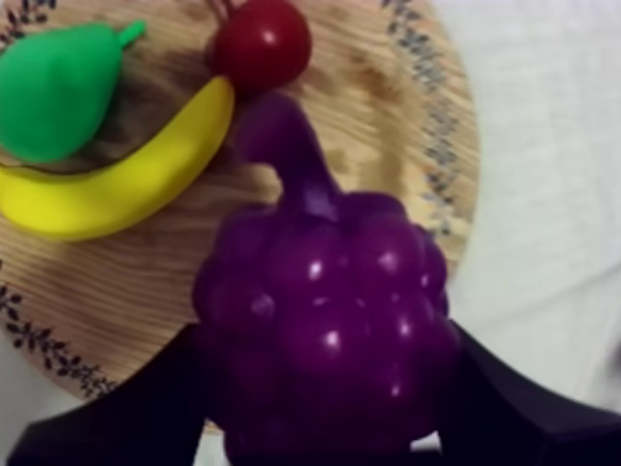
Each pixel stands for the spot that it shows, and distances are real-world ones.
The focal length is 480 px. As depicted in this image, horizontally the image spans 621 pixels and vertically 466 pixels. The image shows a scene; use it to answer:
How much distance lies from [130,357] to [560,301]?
30.3cm

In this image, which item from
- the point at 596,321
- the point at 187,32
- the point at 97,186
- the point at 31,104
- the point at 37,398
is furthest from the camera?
the point at 596,321

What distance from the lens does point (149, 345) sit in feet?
0.91

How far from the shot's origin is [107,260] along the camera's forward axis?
0.27 m

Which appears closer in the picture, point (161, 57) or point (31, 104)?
point (31, 104)

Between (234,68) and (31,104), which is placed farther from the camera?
(234,68)

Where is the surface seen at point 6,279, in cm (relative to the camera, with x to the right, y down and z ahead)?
(-18.6, 2.8, 25.0)

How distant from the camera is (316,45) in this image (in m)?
0.26

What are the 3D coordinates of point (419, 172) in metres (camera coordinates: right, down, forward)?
(0.064, -0.035, 0.277)

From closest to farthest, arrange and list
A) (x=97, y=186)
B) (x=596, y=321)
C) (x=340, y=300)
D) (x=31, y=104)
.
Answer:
(x=340, y=300) < (x=31, y=104) < (x=97, y=186) < (x=596, y=321)

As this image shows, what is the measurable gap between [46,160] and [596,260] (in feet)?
1.23

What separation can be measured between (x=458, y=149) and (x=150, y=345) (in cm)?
22.0

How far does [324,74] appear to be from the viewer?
26.3cm

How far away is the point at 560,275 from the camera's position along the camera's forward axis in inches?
12.52

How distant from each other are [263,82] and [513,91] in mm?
167

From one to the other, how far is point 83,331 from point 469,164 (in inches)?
10.05

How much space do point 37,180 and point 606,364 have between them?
1.450 feet

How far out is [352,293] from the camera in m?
0.10

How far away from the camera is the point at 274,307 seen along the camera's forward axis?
10.4 centimetres

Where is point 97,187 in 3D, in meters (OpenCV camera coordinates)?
(-0.107, -0.023, 0.223)

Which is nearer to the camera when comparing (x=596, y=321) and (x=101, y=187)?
(x=101, y=187)

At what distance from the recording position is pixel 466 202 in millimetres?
281

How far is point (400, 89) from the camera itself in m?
0.27
